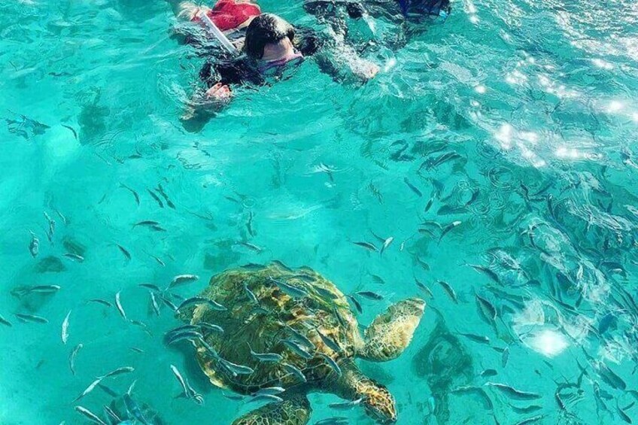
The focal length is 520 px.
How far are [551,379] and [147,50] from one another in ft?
21.5

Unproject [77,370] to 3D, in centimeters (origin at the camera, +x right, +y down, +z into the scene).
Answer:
(-193, 126, 412)

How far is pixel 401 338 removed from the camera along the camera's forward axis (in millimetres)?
4047

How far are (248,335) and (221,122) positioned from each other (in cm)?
314

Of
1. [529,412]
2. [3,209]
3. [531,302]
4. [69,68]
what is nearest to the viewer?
[529,412]

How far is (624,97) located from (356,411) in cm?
540

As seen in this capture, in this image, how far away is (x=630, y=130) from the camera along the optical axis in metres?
6.14

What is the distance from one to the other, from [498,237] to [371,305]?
149 cm

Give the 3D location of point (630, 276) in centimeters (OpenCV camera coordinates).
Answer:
(283, 58, 468)

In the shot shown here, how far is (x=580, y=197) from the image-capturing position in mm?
5312

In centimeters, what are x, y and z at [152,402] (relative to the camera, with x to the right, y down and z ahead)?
(-126, 144, 391)

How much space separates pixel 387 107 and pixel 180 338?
377cm

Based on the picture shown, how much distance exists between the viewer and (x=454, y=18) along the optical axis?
7.60 m

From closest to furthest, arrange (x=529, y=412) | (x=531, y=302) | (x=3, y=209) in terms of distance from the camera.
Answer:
(x=529, y=412) → (x=531, y=302) → (x=3, y=209)

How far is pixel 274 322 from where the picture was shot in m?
3.87

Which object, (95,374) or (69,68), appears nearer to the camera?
(95,374)

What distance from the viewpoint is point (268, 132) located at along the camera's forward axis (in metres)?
6.13

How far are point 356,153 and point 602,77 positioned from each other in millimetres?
3635

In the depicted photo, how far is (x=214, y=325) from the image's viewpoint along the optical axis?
3811 mm

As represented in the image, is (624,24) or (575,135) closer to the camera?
(575,135)

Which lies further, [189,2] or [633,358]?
[189,2]

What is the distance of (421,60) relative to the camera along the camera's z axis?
6941 millimetres

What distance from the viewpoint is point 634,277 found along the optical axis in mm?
4680
